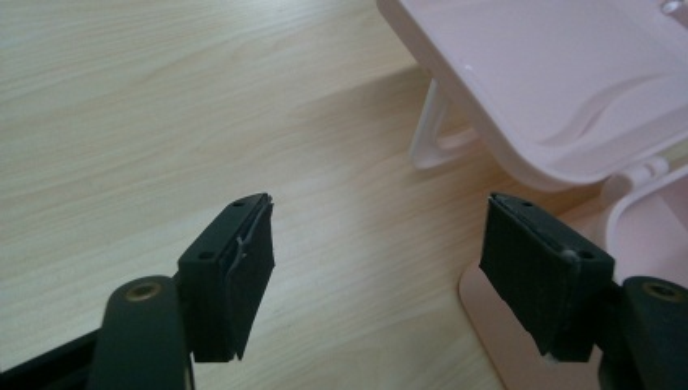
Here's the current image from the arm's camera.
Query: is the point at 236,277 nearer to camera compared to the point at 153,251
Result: yes
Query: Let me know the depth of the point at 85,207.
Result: The scene depth at the point at 85,207 is 215 millimeters.
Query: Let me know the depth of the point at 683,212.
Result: The distance from the camera to the point at 683,212 is 279 millimeters.
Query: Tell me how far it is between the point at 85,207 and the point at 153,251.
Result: The point at 153,251 lies at a distance from the point at 85,207 of about 51 millimeters.
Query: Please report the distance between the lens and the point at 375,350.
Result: The z-distance from the camera to the point at 375,350 is 217 millimeters.
